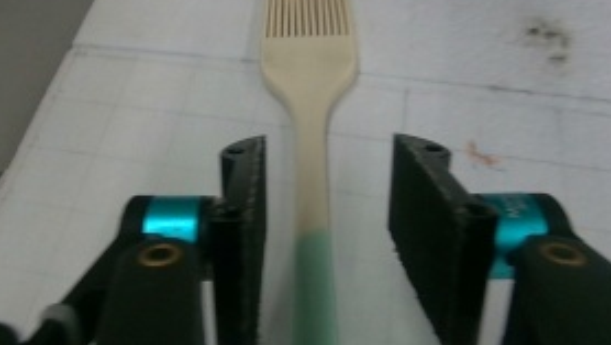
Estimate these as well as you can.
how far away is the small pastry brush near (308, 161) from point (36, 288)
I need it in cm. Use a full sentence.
From point (36, 288) to the small pastry brush near (308, 161) it is 8.7 cm.
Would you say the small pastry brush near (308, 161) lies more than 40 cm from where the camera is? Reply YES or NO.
NO.
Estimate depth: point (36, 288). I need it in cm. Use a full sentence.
The range from the camera to point (36, 288) is 13.2 cm.
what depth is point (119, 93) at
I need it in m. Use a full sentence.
Measured from the camera, point (119, 93) is 0.164 m away.
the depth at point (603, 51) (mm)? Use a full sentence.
Measured from the camera, point (603, 51) is 170 mm away.
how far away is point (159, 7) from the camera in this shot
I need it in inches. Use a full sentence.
Seen from the camera, point (159, 7) lies at a depth of 7.2 in.
